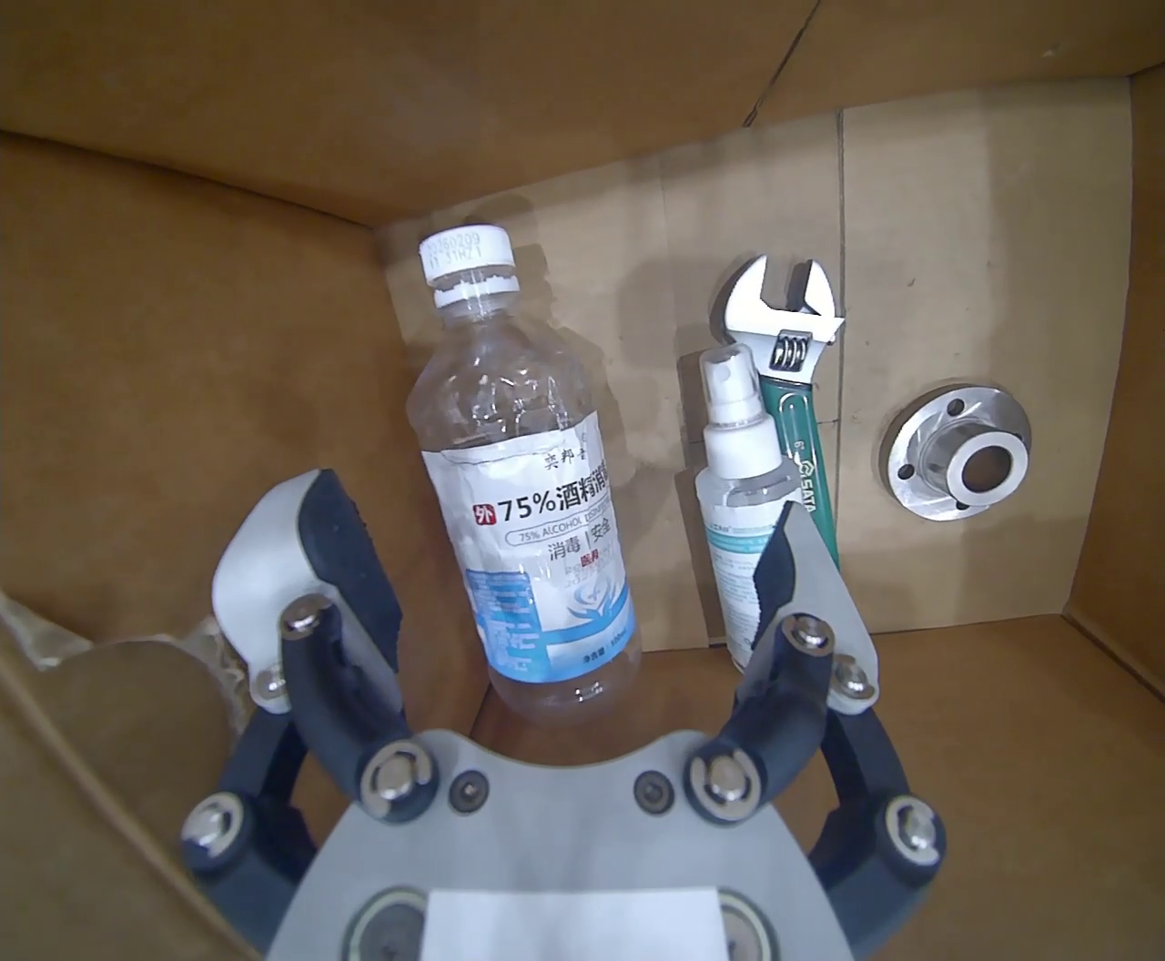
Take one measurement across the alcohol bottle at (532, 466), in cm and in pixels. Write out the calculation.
Actual size ≈ 6.0 cm
Opposite edges: (438, 496), (602, 445)
Size in pixels = sqrt((602 - 438)^2 + (496 - 445)^2) = 172 px
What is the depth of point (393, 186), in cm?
14.4
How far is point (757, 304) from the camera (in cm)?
16.2
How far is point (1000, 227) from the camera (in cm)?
14.6
